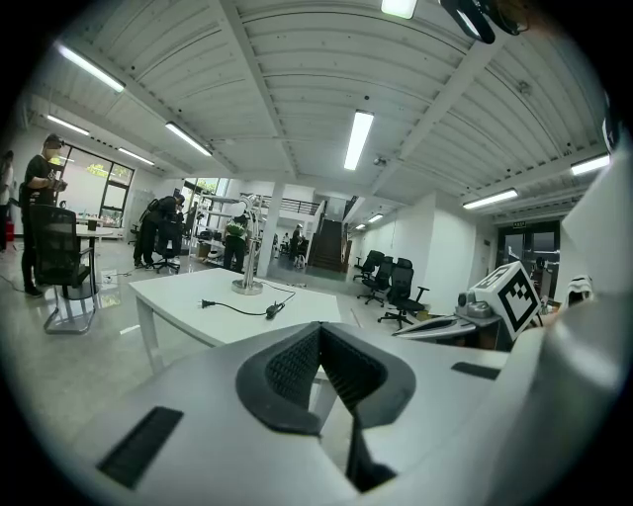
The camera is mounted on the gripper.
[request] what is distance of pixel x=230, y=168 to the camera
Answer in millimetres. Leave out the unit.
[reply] 3325
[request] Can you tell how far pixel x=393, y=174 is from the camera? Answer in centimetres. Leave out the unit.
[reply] 264.5
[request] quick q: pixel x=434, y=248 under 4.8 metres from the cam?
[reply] yep
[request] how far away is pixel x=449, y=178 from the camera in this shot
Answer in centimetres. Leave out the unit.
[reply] 213.4
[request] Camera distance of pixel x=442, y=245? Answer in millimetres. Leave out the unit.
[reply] 2652
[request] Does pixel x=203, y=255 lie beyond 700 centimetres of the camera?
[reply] nope
